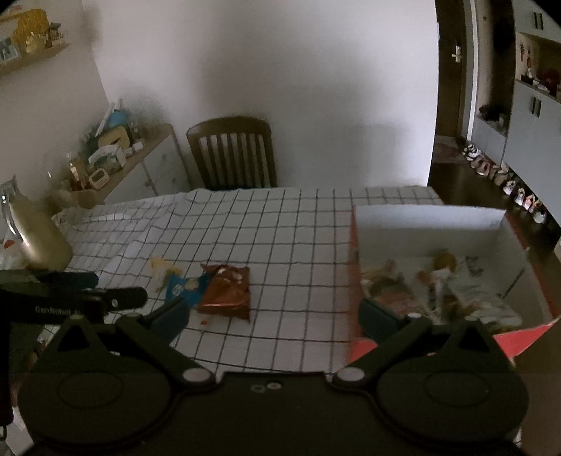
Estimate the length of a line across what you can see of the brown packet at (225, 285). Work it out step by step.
True span: about 7.5 cm
Edges: (223, 315), (228, 265)
Span in the image = sqrt((228 - 223)^2 + (315 - 265)^2) = 50 px
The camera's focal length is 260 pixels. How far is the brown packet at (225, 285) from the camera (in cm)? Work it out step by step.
Depth = focal length * true span / span in the image = 260 * 7.5 / 50 = 39.0 cm
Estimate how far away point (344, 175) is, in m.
1.24
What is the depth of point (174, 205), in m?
0.62
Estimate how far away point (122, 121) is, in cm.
101.1
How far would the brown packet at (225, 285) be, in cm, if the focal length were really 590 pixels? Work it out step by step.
Depth = focal length * true span / span in the image = 590 * 7.5 / 50 = 88.5 cm
